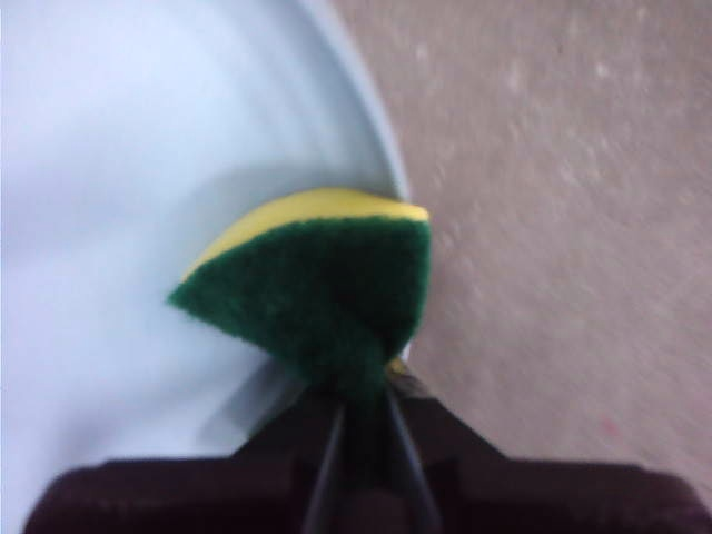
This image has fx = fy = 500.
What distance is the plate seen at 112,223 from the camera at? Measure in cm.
About 15.2 cm.
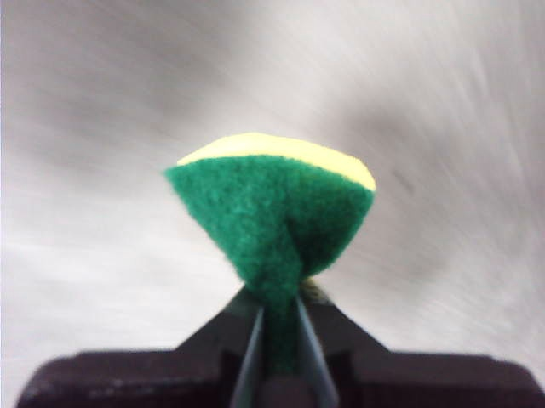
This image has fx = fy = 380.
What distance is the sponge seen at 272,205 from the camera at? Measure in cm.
About 10.1 cm.
